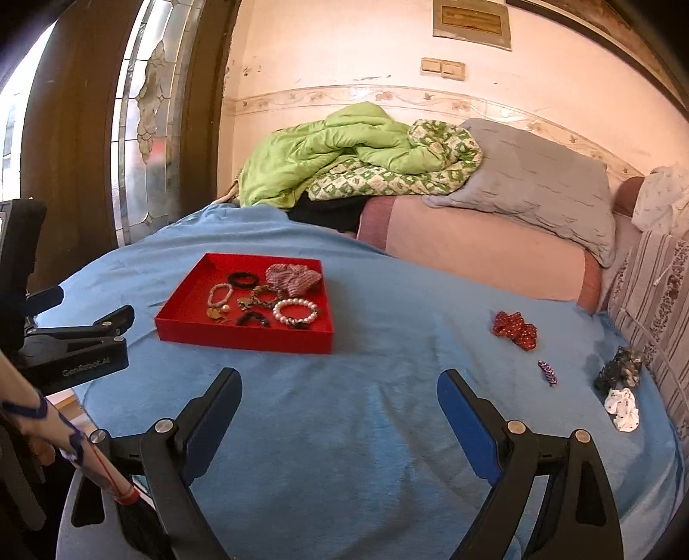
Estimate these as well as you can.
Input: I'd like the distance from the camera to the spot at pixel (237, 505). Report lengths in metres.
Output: 0.151
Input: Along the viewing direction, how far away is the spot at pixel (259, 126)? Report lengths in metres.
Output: 1.069
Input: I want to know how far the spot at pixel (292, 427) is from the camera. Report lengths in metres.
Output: 0.228
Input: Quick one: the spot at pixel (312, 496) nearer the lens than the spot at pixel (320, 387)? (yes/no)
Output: Yes
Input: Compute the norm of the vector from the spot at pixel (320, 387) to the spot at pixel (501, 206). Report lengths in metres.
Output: 0.675
